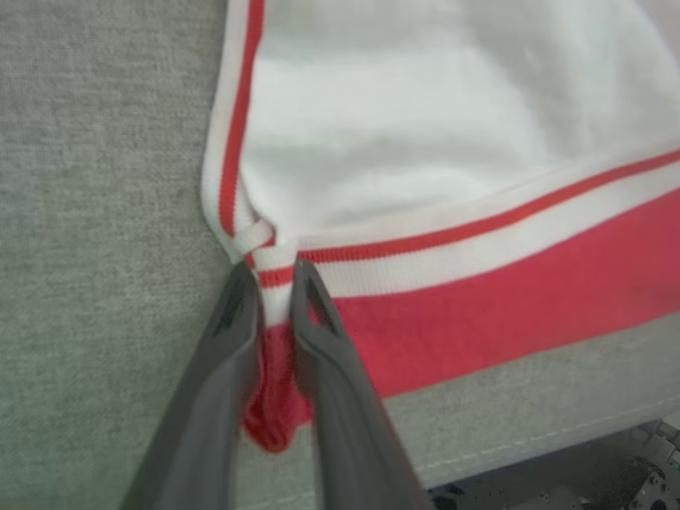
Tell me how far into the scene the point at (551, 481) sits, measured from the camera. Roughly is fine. It's roughly 0.42 m from the lens.
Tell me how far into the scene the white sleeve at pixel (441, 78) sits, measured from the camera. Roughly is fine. It's roughly 0.11 m from the lens.
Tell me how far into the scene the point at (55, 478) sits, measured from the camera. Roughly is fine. It's roughly 0.08 m from the lens.
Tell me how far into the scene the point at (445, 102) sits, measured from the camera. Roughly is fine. It's roughly 0.11 m from the lens.
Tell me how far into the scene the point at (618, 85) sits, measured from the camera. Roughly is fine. It's roughly 0.13 m from the lens.
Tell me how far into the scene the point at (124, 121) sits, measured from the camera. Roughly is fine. It's roughly 0.08 m from the lens.
